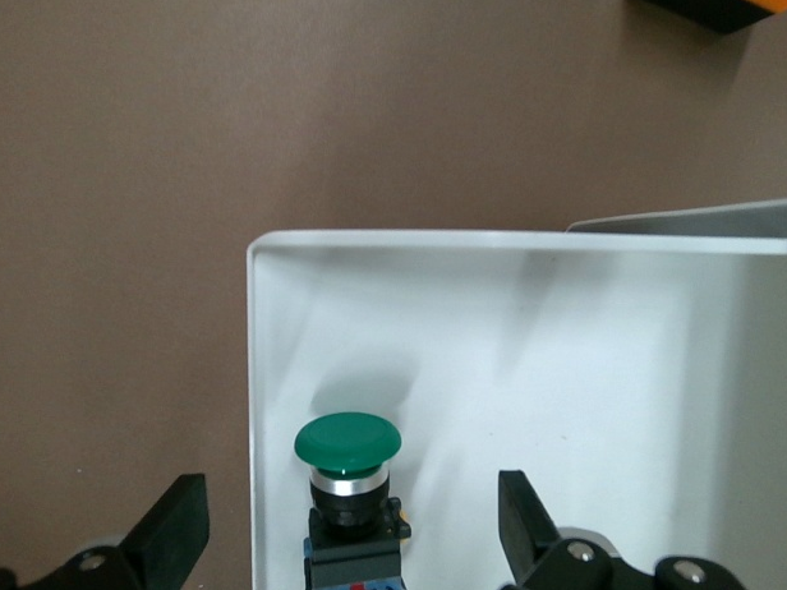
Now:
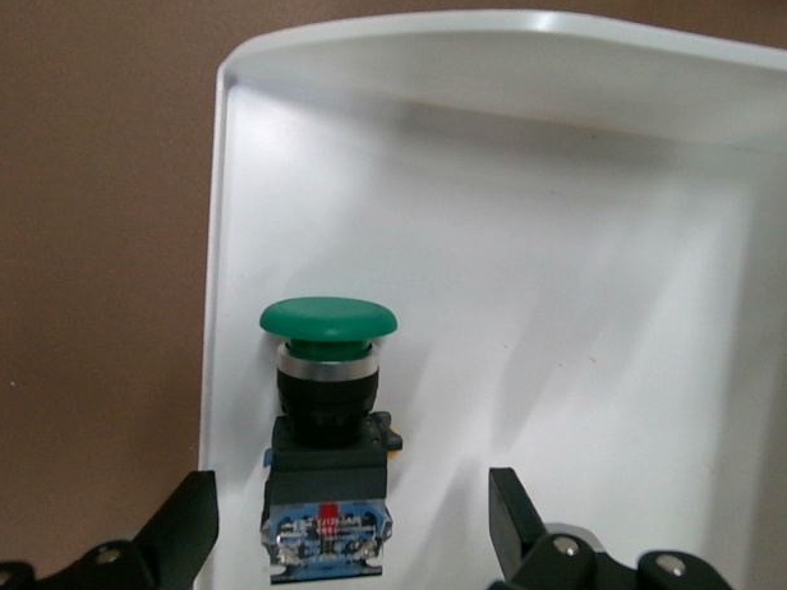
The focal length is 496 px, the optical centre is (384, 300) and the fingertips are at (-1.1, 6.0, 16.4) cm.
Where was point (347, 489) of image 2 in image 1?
[370, 572]
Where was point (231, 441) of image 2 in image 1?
[276, 529]
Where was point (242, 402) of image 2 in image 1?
[282, 498]
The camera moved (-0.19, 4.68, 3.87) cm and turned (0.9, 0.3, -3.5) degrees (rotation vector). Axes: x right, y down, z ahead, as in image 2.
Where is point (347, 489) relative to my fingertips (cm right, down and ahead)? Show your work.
Same point in image 1: (370, 572)
Lens distortion: small
With the camera's turn undone = (370, 572) rotated by (-0.9, -0.3, 3.5) degrees = (350, 581)
Disparity in y = 581 - 489 = 92 px
Pixels from centre = 581 - 300 = 281 px
Depth = (focal length × move down - pixels from centre × move ahead) / disparity = (496 × 4.68 - 281 × 3.87) / 92 = (2321.28 - 1087.47) / 92 = 1233.81 / 92 = 13.4 cm
Right of the camera = (x - centre x) × depth / focal length = (347 - 384) × 13.4 / 496 = -1.0 cm
Down from the camera = (y - centre y) × depth / focal length = (489 - 300) × 13.4 / 496 = 5.1 cm
From the fingertips = (right, down, depth) - fingertips = (-1.0, 5.1, 13.4) - (-1.1, 6.0, 16.4) = (0.1, -0.9, -3.0) cm
Would closing now pinch that exact spot? maybe
